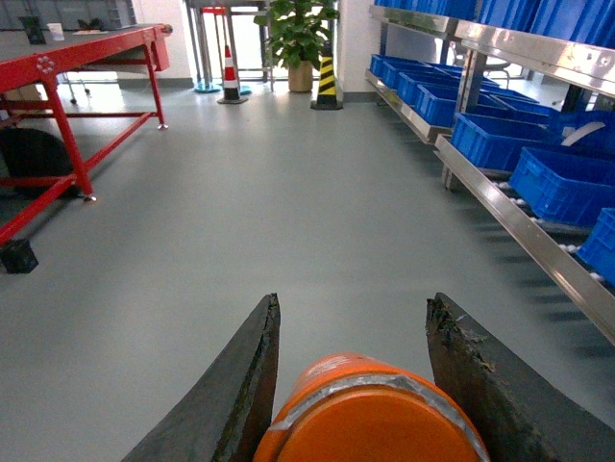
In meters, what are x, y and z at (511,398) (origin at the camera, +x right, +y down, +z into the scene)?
(0.034, 0.027, 0.066)

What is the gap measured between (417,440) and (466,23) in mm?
2214

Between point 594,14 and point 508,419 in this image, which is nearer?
point 508,419

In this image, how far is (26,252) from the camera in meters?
1.721

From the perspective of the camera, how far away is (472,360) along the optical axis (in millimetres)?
74

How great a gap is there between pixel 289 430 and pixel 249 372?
0.039 feet

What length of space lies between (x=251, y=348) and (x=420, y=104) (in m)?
2.796

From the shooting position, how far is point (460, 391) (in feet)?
0.225

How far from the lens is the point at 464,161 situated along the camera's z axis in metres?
1.883

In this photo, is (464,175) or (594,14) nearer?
(594,14)

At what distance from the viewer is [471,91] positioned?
84.28 inches

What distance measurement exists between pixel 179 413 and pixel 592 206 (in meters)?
1.680

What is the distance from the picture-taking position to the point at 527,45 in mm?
1388

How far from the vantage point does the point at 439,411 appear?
64 mm

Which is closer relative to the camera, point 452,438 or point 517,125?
point 452,438

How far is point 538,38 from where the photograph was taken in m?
1.316

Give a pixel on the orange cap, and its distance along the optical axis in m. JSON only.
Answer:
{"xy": [370, 413], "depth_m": 0.063}

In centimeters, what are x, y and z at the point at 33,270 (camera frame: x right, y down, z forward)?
(-128.0, 14.1, 173.8)
